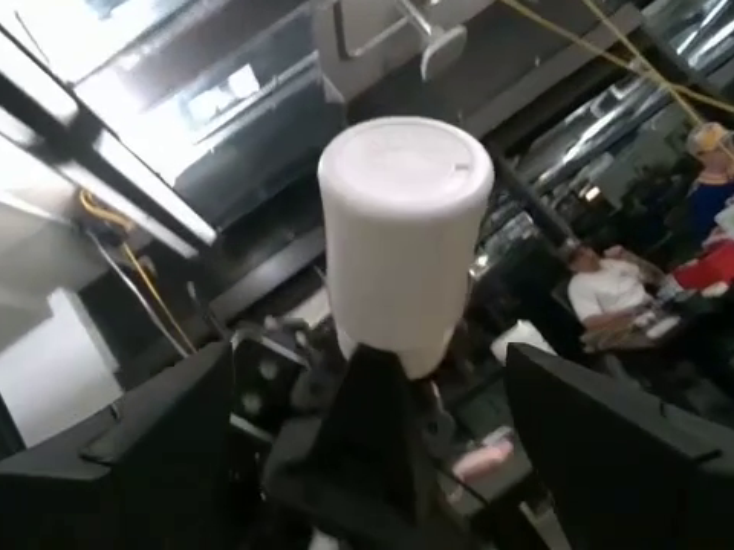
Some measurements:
Query: Compared with the surface at (600,71), is the surface at (586,423) farther from the camera?
Result: no
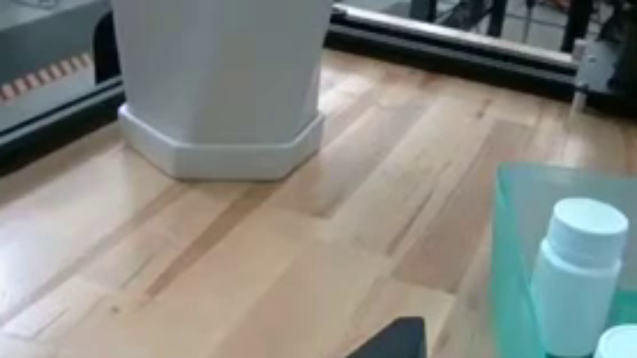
Query: Compared with the surface at (575,139), is the surface at (425,68) farther from the camera?
Result: yes
